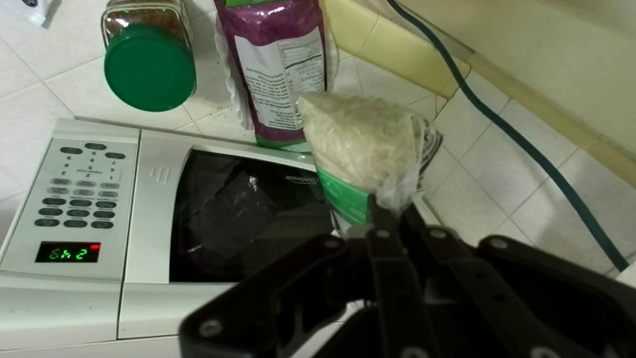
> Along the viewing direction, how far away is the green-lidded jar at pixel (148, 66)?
290 mm.
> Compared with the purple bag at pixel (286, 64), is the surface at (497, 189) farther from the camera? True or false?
True.
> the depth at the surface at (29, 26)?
351 mm.
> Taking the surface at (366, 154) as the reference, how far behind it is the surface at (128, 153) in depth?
229 mm.
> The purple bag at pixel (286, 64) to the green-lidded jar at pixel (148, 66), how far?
140 mm.
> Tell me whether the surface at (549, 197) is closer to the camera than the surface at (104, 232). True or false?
False.
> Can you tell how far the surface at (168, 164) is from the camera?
376 mm.
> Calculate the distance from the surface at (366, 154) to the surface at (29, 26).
381 mm.
